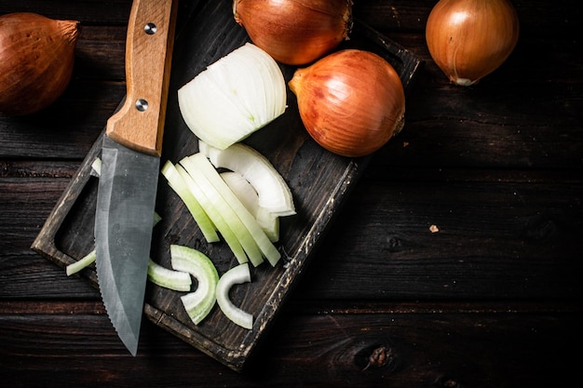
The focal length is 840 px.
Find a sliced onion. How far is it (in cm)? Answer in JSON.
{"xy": [231, 201], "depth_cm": 58.0}
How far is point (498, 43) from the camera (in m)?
0.581
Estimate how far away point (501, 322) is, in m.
0.629
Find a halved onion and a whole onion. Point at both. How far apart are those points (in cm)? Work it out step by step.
Halved onion: at (234, 97), depth: about 56.9 cm
Whole onion: at (350, 101), depth: about 55.2 cm
Offset in the image plane: about 7.8 cm
Depth offset = 56.9 - 55.2 = 1.7 cm
Straight-line distance = sqrt(offset in the image plane^2 + depth offset^2) = sqrt(7.8^2 + 1.7^2) = 8.0 cm
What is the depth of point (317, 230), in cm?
59.2
